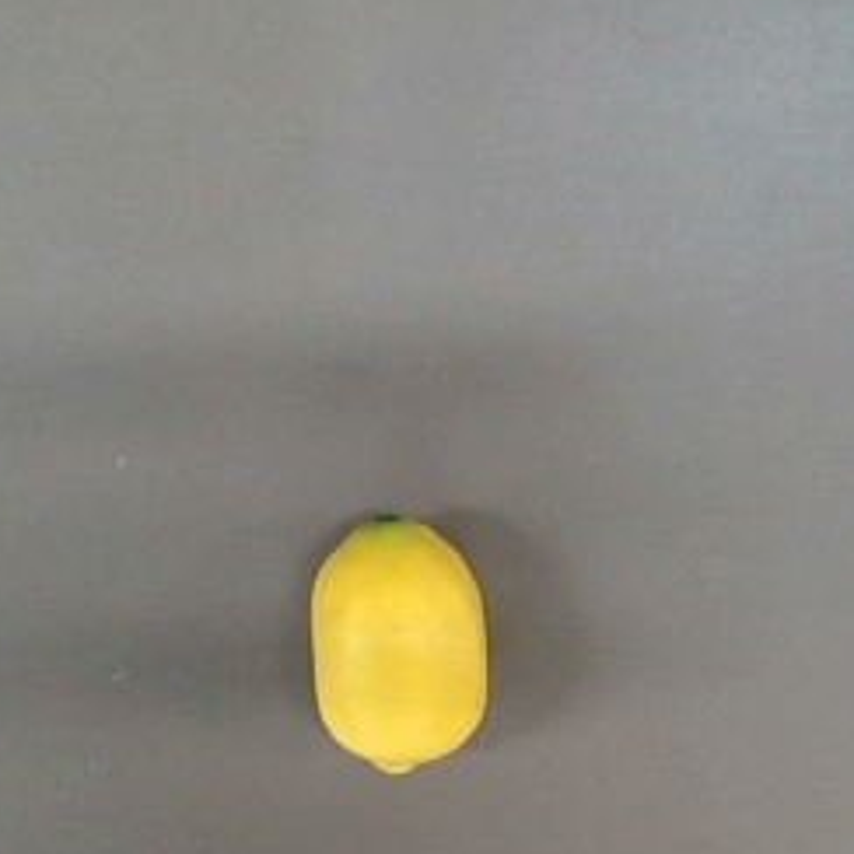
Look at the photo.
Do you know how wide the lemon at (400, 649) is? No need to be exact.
58 mm
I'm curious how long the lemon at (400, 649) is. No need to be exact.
86 mm
